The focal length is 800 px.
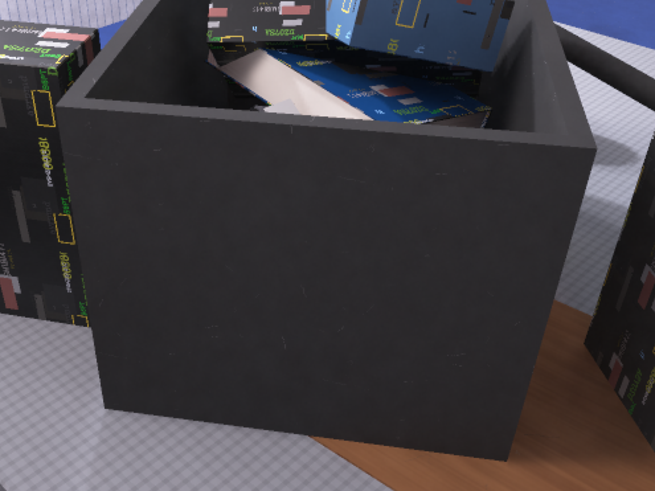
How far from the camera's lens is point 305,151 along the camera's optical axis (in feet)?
1.294

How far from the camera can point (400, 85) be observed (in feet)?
1.861

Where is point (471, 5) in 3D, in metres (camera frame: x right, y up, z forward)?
(0.089, 0.150, 0.516)

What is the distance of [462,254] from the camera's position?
16.58 inches

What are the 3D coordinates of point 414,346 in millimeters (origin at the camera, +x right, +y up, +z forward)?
(49, -57, 461)

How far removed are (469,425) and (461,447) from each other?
2.1 centimetres

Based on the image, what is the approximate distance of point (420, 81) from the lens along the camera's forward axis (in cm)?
58.6

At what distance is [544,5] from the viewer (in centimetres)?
53.4

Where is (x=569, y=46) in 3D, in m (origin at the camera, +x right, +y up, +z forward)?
(0.206, 0.170, 0.714)

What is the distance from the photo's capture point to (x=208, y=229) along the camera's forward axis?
427 millimetres

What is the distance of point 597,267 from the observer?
682 millimetres

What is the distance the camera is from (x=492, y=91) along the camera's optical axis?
26.25 inches

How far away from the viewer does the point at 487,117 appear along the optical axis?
0.582 m
